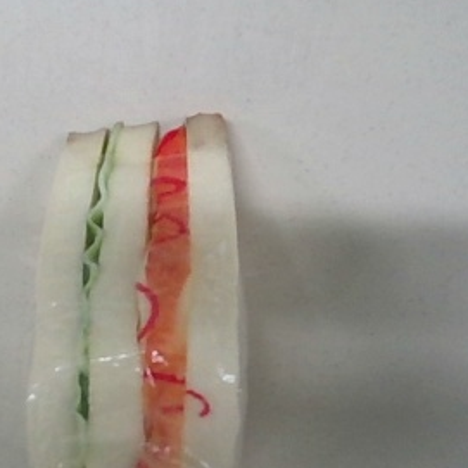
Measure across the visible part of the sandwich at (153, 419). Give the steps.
Real size ≈ 4.7 cm
Edges: (28, 419), (242, 419)
Size in the image = 242 − 28 = 214 px
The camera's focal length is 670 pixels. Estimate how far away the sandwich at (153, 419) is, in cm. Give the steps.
Depth = focal length × real size / size in the image = 670 × 4.7 / 214 = 14.7 cm
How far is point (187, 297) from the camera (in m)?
0.158
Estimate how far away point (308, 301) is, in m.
0.207
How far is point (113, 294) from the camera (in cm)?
15.9
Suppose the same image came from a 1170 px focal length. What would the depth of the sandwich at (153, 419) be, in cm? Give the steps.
Depth = focal length × real size / size in the image = 1170 × 4.7 / 214 = 25.7 cm
